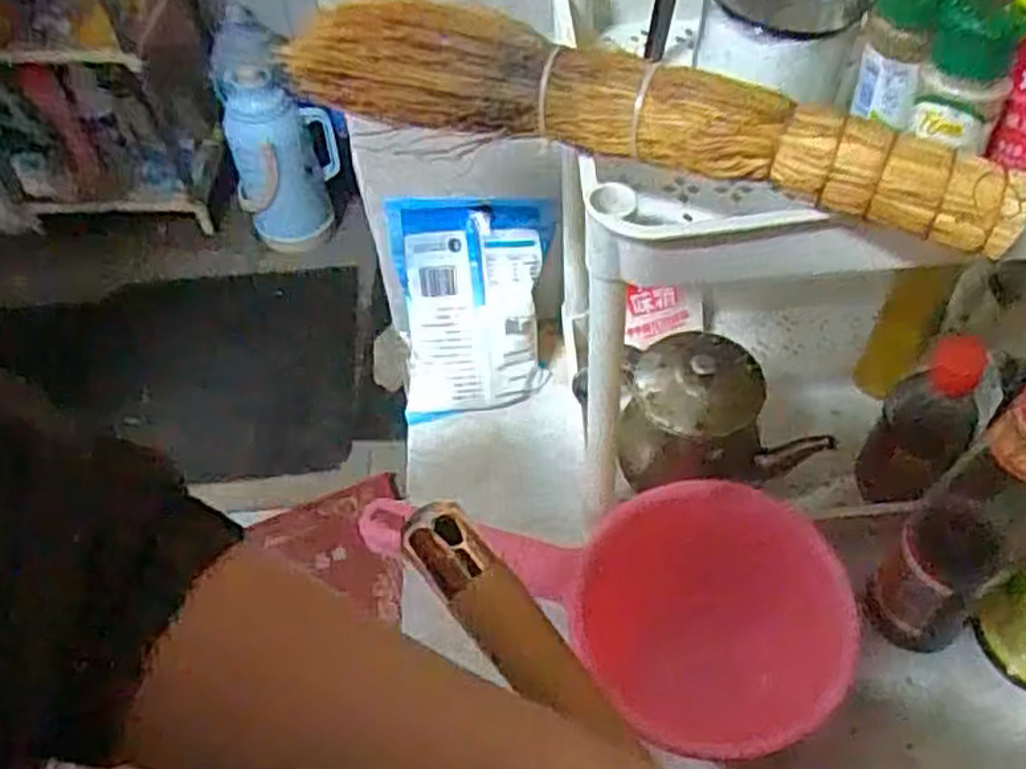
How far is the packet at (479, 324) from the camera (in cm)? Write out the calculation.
Edges: (468, 198), (468, 412)
True size ≈ 15.7 cm
Apparent size = 412 − 198 = 214 px
Focal length ≈ 870 px
Distance from the camera = focal length × true size / apparent size = 870 × 15.7 / 214 = 63.8 cm
